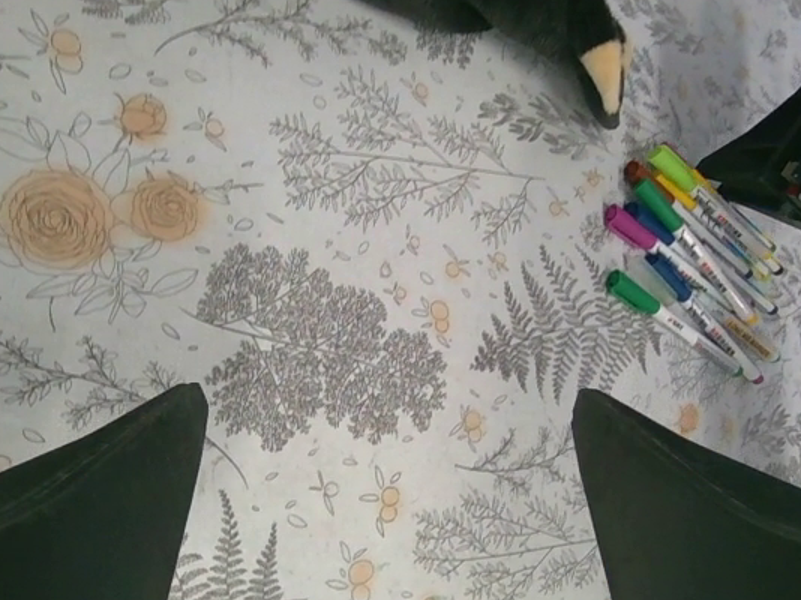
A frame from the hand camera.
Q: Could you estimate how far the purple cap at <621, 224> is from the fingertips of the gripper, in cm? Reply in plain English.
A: The Euclidean distance from the gripper fingertips to the purple cap at <621, 224> is 30.5 cm.
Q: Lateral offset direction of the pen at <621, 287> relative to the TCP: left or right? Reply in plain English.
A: With the gripper as reference, the pen at <621, 287> sits to the right.
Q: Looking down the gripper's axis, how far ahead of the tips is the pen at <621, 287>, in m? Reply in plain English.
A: The fingertips would draw even with the pen at <621, 287> after a forward move of 0.193 m.
